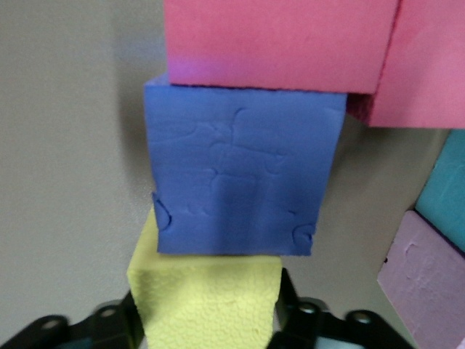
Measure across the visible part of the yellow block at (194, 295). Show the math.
Physical span ~ 6.6 cm
Edges: (128, 269), (272, 325)
Span in pixels = sqrt((272 - 128)**2 + (325 - 269)**2) = 155 px
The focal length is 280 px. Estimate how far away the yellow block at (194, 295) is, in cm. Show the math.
Depth = focal length * physical span / span in pixels = 280 * 6.6 / 155 = 11.9 cm
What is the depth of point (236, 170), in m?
0.087
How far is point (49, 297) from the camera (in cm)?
19.8
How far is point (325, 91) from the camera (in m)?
0.077
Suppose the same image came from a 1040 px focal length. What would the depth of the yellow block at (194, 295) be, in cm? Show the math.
Depth = focal length * physical span / span in pixels = 1040 * 6.6 / 155 = 44.3 cm
